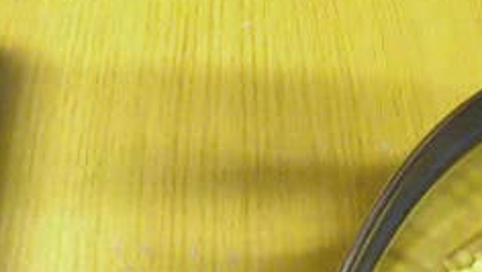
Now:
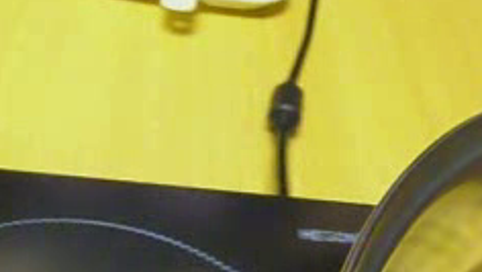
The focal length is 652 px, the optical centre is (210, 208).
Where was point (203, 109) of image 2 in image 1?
out of view
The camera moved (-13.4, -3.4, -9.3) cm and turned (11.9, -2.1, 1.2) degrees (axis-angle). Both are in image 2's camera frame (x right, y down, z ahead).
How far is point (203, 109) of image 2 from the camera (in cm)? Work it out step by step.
In image 1: out of view, so can't triangulate
Depth by eye ≈ 34.7 cm
